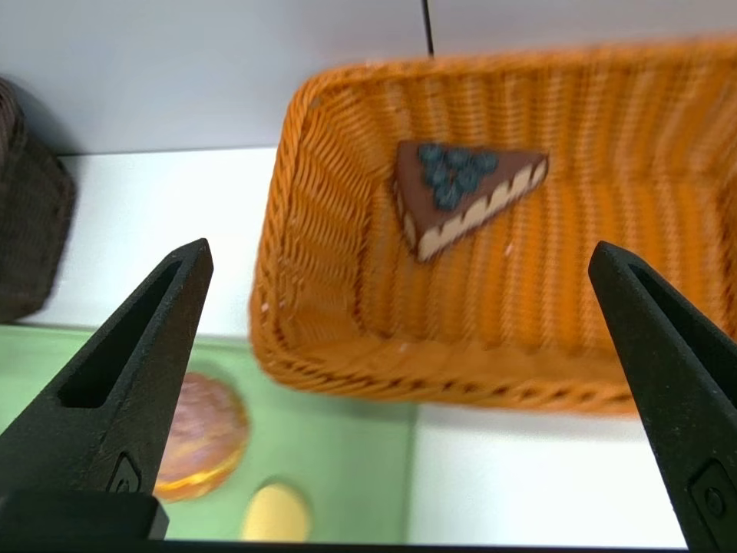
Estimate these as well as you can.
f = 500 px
Query: By how much does the camera's distance to point (256, 306) exceed its distance to point (695, 457)? No need to be exact.
Result: About 19 cm
Query: Could you work out the distance between point (256, 306) and point (679, 266)? No need to be exact.
Result: About 25 cm
Query: Find the real distance, not the image one, between point (437, 504) and point (667, 200). No need to be exact.
Result: About 23 cm
Query: Along the viewing direction, how far away is point (473, 491)? No need to be exact.
Result: About 30 cm
Query: Could you estimate how far point (679, 266) is from the camera? No need to be exact.
Result: About 30 cm
Query: In this picture, how far from the camera is point (667, 200)? No need to be exact.
Result: About 31 cm
